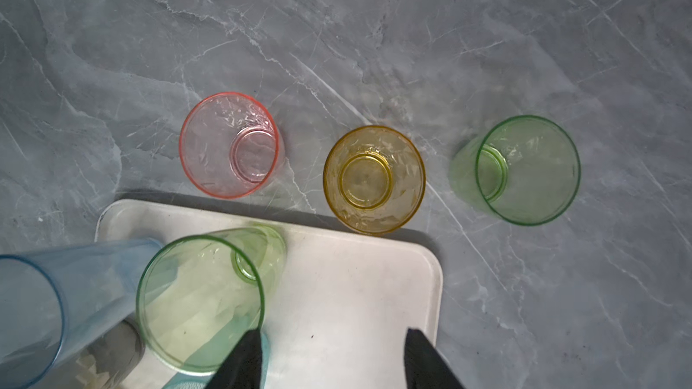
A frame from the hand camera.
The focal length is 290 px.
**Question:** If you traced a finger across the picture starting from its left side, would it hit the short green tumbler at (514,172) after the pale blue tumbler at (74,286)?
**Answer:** yes

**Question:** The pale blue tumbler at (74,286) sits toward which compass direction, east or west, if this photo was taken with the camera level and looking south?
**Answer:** east

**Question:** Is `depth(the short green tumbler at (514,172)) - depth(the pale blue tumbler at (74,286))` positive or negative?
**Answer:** positive

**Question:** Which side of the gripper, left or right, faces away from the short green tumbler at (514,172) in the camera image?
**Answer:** left

